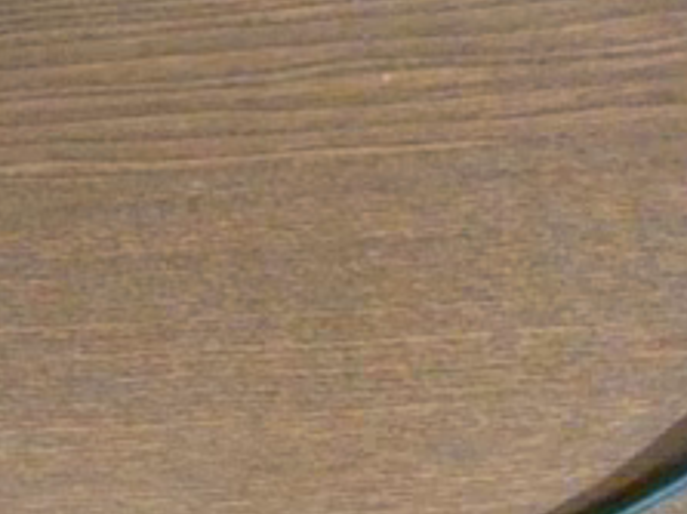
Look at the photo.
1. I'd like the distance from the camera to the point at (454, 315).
roughly 283 mm
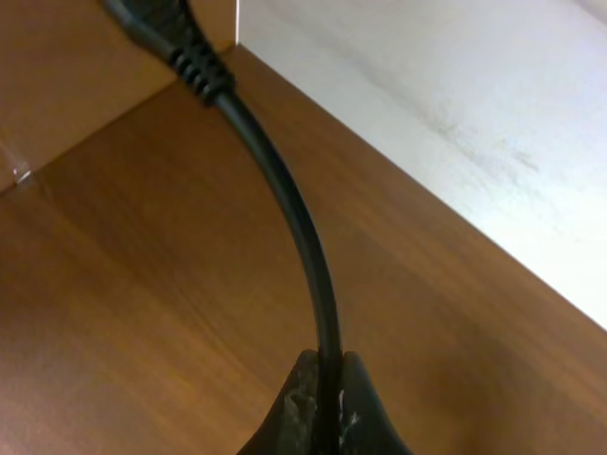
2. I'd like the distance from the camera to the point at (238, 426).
roughly 501 mm
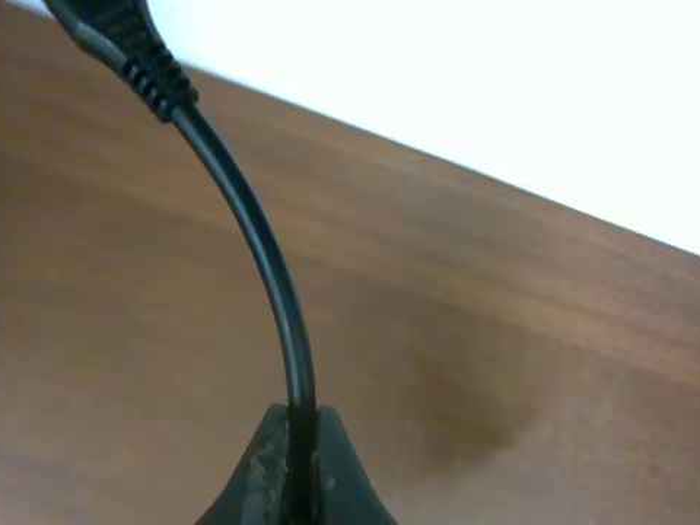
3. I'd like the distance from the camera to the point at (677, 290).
roughly 561 mm
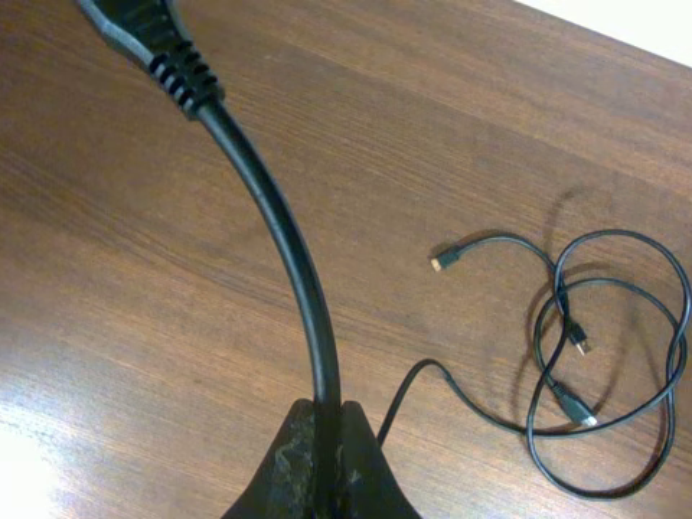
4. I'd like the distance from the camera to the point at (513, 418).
roughly 469 mm
